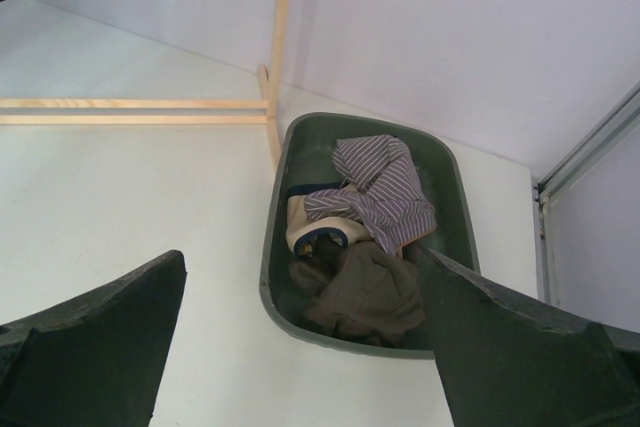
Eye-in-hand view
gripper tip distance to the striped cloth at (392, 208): 32.4 cm.
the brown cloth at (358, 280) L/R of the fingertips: Right.
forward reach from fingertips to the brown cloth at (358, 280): 12.1 cm.
